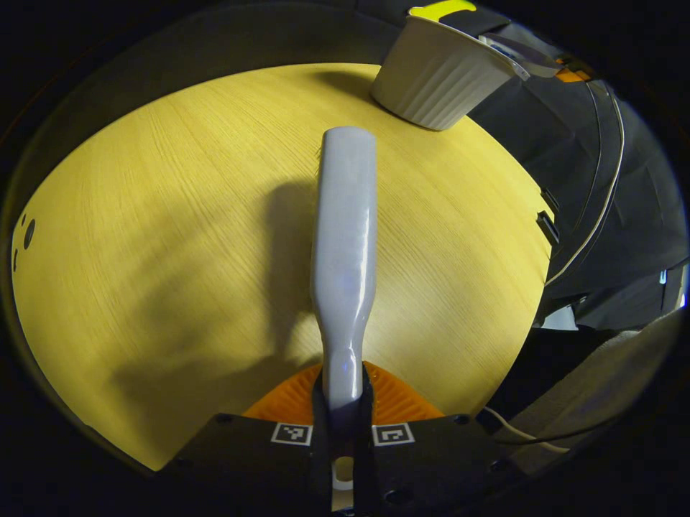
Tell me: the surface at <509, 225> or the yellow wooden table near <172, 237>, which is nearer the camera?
the yellow wooden table near <172, 237>

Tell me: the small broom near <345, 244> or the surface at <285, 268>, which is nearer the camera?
the small broom near <345, 244>

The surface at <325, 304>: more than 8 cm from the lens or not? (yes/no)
yes

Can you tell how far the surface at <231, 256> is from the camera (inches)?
roughly 6.0 in

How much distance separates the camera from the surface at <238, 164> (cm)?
roughly 17.3 cm

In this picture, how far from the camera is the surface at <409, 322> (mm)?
roughly 175 mm

